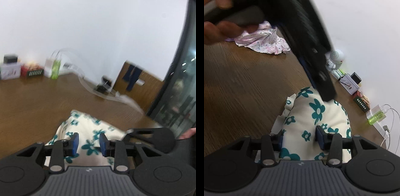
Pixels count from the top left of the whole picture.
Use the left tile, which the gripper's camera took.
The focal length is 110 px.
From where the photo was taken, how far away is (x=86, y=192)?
0.124 feet

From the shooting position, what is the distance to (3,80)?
0.35 meters

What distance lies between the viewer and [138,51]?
1.09m

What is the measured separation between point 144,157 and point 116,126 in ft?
0.90

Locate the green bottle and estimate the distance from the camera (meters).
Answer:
[55, 69], 0.513 meters

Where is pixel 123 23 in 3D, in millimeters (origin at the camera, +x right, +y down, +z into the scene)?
(281, -786, 969)

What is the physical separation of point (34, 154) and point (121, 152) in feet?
0.21

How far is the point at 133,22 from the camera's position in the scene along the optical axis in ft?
3.30

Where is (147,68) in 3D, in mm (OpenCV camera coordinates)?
(528, -326, 1102)

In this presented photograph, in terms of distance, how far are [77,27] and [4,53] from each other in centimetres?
47.0

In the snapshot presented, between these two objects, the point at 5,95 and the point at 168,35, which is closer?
the point at 5,95

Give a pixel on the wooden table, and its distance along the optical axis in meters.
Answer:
[14, 108], 0.245 meters

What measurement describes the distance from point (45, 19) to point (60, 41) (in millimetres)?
174

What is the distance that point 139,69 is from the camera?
89.6 centimetres

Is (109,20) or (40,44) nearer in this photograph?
(40,44)

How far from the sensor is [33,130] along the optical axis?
213 mm

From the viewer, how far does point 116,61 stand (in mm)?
1217

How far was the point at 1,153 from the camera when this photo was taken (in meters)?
0.13
